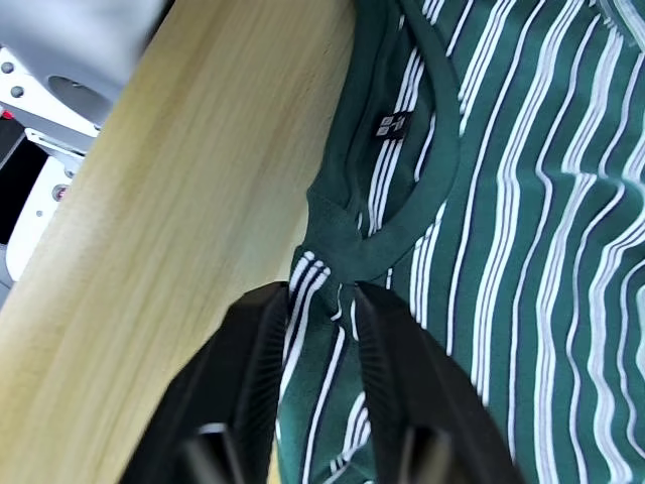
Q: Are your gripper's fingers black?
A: Yes, they are.
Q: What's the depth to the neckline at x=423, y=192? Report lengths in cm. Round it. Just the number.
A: 14
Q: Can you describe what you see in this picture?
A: A dark green garment with white stripes lies on a light wooden surface, with two black gripper fingers over its edge near the collar and some grey, white and black equipment at the left.
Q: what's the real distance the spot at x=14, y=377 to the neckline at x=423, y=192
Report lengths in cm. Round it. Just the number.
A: 18
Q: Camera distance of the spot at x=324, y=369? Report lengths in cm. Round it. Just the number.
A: 12
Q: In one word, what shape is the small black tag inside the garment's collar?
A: Rectangular
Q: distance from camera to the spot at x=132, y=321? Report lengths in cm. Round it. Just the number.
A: 13
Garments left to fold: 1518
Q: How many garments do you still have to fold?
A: I still have 1518 garments to fold.
